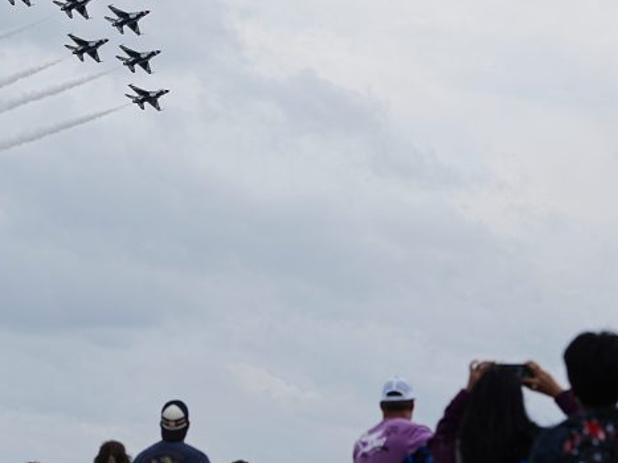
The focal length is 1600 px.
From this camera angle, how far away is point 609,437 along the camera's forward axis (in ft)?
20.0

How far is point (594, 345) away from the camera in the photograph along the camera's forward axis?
20.5ft

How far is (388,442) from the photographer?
965 centimetres

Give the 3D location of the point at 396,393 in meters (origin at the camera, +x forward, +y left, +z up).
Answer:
(9.77, -0.53, -0.99)

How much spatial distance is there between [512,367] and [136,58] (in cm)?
6471

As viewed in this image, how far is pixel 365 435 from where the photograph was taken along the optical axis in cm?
986

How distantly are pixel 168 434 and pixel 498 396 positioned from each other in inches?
189

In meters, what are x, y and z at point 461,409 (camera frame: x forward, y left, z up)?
(7.92, -0.75, -0.88)

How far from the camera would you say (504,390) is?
739 cm

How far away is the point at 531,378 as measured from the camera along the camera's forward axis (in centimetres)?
747

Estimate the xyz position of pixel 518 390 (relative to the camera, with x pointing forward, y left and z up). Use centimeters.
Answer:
(740, -96, -73)

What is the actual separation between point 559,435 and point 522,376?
1.30 m

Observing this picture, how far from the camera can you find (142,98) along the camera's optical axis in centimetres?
7024

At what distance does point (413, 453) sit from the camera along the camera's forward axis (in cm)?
944

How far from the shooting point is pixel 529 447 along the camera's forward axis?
7426 millimetres
